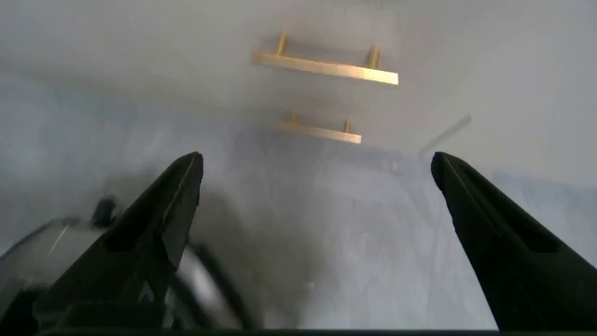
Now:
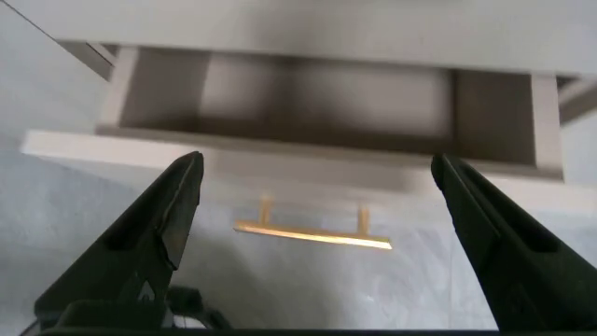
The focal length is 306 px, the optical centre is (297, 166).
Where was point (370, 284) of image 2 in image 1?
[357, 241]
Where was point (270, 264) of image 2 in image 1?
[261, 215]
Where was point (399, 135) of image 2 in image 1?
hidden
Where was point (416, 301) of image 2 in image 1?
[400, 261]
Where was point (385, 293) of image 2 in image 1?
[371, 251]
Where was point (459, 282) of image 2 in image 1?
[444, 246]
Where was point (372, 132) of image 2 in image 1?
hidden
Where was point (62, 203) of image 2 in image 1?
[58, 142]
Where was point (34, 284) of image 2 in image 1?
[26, 216]
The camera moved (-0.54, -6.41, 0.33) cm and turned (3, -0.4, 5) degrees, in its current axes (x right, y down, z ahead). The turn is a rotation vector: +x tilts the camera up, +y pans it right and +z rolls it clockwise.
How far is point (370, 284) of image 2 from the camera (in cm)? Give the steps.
Same point in image 1: (357, 241)
Lens distortion: small
With the camera's turn undone = (357, 241) rotated by (-3, 0.4, -5) degrees = (367, 253)
Disparity in y = 253 - 284 = -31 px
Pixels from centre = 253 - 166 = 87 px
Depth = (focal length × move down - pixels from centre × move ahead) / disparity = (306 × (-6.41) - 87 × 0.33) / (-31) = (-1961.46 - 28.71) / (-31) = -1990.17 / (-31) = 64.2 cm
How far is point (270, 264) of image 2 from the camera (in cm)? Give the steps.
Same point in image 1: (261, 215)
Lens distortion: small
With the camera's turn undone = (261, 215) rotated by (-3, 0.4, -5) degrees = (268, 234)
Disparity in y = 234 - 264 = -30 px
Pixels from centre = 234 - 166 = 68 px
Depth = (focal length × move down - pixels from centre × move ahead) / disparity = (306 × (-6.41) - 68 × 0.33) / (-30) = (-1961.46 - 22.44) / (-30) = -1983.9 / (-30) = 66.1 cm
